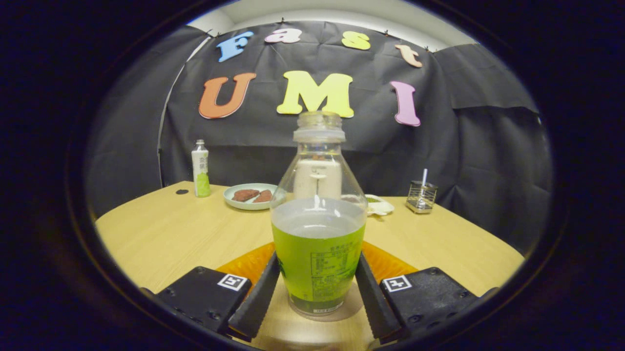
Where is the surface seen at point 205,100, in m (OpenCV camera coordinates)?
(-0.580, -0.467, 0.551)

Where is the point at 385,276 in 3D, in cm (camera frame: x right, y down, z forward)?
(4.7, 7.7, 7.9)

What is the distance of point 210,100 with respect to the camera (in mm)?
557

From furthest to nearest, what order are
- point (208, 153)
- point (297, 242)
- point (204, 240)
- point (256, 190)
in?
point (208, 153)
point (256, 190)
point (204, 240)
point (297, 242)

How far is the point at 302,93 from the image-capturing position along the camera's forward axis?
1.997 ft

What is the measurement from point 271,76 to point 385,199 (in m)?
0.83

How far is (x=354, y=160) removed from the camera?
2.115 feet

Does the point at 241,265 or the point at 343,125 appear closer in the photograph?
the point at 241,265

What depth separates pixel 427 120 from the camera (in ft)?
2.09

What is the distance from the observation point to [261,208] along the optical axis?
1.257 ft

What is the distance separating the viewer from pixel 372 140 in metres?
0.64

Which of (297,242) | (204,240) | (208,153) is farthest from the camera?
(208,153)

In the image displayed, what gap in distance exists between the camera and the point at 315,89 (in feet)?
2.00

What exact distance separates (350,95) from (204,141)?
72.5 cm

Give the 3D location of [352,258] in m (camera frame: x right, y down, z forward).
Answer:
(0.025, 0.065, 0.097)

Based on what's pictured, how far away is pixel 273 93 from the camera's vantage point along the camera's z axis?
23.50 inches

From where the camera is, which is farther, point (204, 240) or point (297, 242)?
point (204, 240)

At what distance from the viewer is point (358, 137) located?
24.97 inches

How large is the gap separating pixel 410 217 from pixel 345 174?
0.42 m

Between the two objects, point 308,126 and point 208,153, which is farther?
point 208,153

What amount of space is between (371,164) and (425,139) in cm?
36.4

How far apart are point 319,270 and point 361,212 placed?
54 mm

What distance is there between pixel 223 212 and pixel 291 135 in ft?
1.40
